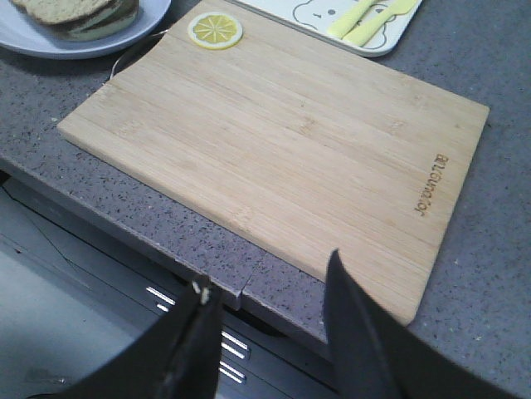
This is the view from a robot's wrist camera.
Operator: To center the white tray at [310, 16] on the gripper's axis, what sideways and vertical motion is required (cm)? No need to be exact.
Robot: Right: 5 centimeters / up: 9 centimeters.
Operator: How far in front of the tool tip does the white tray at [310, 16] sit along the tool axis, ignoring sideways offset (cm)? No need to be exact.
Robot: 43 centimeters.
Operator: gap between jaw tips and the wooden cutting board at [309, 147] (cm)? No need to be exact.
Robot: 26 centimeters.
